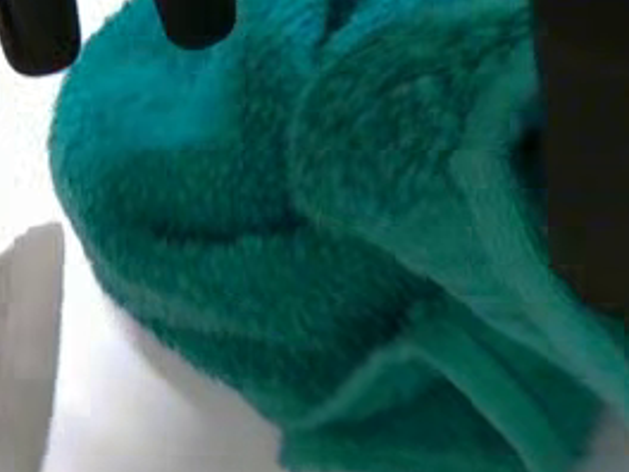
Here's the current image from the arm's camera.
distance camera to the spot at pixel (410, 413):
19 cm
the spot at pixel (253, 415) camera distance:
23 cm
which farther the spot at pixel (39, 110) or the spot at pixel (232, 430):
the spot at pixel (39, 110)
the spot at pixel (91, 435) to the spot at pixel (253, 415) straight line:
6 cm
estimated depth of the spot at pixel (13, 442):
27 cm
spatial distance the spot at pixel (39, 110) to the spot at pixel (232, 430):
26 cm
